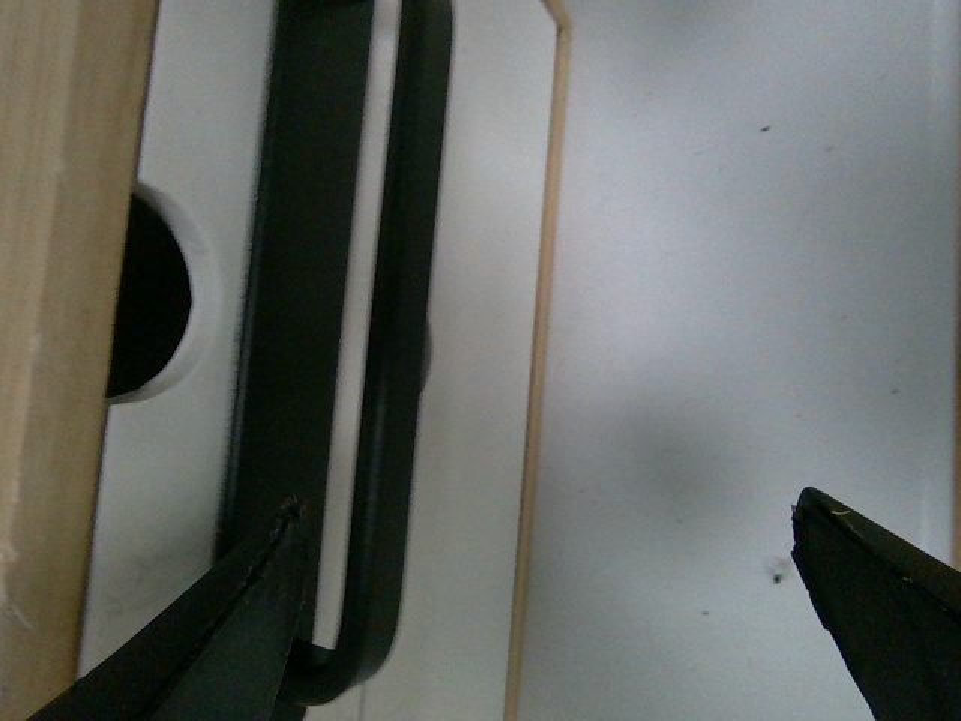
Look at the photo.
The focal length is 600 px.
- EE-frame vertical error the long black bar handle: down: 43 mm
- the long black bar handle side relative to gripper (left/right): left
